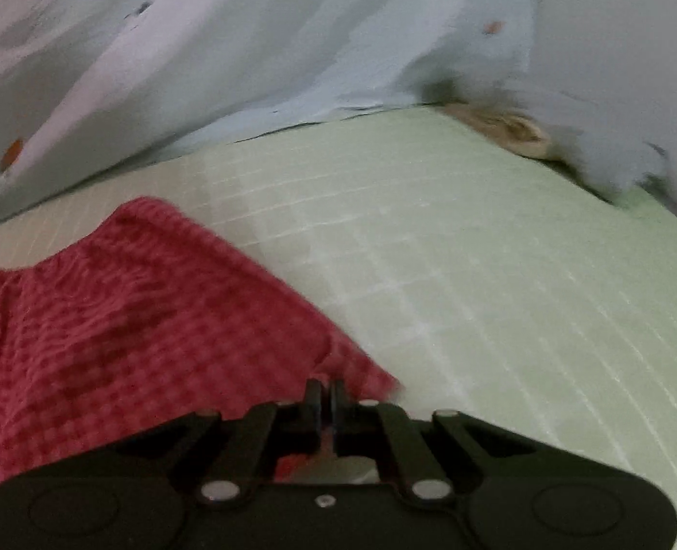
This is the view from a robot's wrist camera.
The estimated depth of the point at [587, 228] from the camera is 323 mm.
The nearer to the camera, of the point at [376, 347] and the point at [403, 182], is the point at [376, 347].
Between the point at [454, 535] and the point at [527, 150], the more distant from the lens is the point at [527, 150].
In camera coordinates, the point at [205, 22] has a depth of 366 mm.
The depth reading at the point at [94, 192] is 438 mm.
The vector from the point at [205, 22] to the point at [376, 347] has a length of 456 mm.
